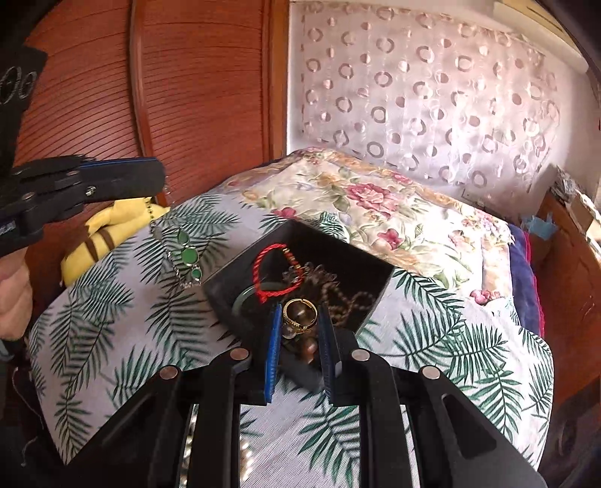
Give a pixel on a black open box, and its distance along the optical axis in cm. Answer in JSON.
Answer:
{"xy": [353, 263], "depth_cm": 23.3}

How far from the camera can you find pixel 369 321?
0.741 ft

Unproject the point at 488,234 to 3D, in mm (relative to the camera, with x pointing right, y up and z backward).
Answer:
(910, 91, -838)

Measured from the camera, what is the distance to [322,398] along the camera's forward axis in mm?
169

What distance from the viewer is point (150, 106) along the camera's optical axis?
0.584 metres

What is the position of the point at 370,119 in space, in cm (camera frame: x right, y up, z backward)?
(60.3, 112.9, -165.8)

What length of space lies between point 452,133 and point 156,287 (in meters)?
2.006

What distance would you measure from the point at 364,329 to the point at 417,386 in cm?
16.4

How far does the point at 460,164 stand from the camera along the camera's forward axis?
4.712ft

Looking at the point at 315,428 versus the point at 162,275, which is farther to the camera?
the point at 162,275

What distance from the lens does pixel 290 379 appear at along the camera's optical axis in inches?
7.11

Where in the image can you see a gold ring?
[299, 314]

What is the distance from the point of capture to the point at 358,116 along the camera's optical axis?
1.696 meters

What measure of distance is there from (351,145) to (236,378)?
2.161 meters

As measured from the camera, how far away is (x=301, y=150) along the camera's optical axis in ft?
4.358

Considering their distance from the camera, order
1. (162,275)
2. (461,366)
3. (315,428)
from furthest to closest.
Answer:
(162,275) > (461,366) > (315,428)

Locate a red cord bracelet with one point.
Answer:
(276, 272)

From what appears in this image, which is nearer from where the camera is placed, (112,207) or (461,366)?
(461,366)

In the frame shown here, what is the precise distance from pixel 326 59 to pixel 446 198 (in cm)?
155.3

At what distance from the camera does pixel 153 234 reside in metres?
0.334
